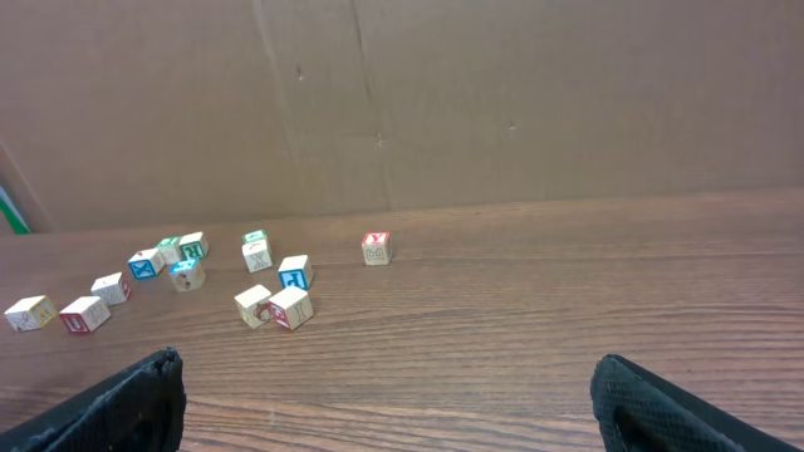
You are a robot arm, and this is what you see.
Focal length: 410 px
**How far do I shift left or right to line up with the small white letter cube at column 253, row 300? Tell me briefly.**
Roughly 15.4cm to the left.

